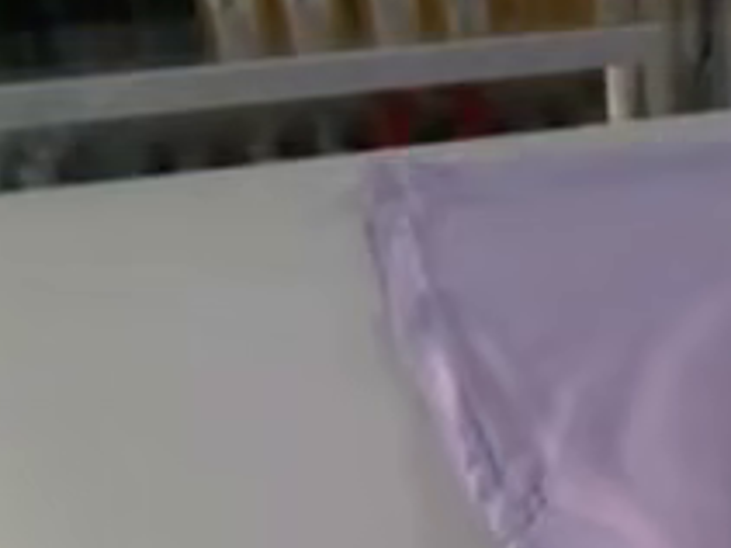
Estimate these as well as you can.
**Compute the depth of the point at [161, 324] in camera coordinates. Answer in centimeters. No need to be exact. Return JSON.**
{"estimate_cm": 48}

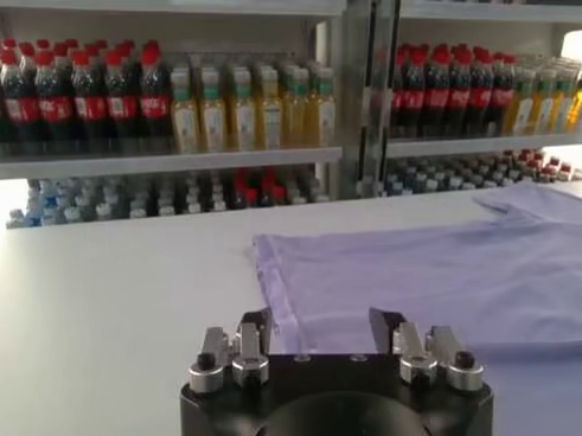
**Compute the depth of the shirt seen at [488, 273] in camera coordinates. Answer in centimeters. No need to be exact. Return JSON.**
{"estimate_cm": 40}

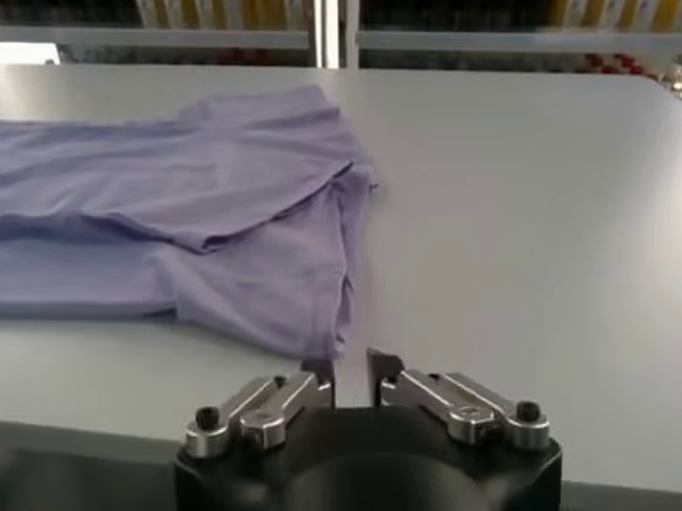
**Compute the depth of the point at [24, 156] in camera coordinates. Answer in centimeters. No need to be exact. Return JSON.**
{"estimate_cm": 47}

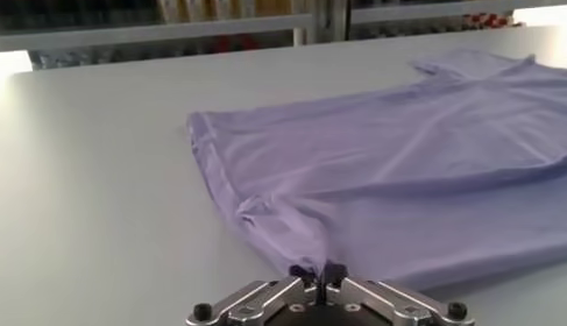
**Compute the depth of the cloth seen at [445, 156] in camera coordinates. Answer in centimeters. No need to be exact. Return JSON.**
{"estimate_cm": 36}

